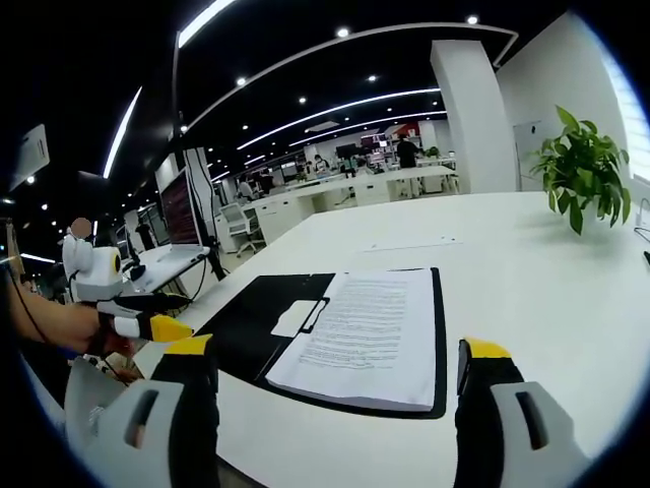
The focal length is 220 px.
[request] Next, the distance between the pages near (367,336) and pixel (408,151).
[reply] Around 4.54 meters.
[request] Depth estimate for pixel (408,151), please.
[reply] Around 3.97 meters.
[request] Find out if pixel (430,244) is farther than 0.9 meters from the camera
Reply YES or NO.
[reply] NO.
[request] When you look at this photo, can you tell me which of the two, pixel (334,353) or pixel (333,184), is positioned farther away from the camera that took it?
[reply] Pixel (333,184).
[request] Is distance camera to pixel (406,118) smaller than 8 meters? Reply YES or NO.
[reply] YES.
